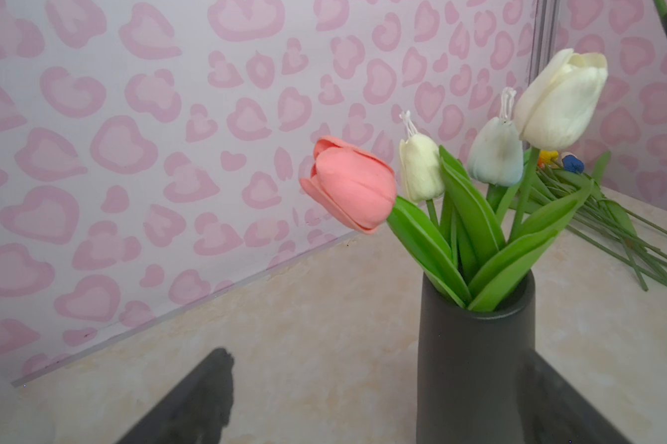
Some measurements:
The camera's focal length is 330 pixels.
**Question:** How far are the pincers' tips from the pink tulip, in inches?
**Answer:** 2.7

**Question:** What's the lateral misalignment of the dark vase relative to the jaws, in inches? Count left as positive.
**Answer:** -2.9

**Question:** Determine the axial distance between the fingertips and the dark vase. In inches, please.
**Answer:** 2.8

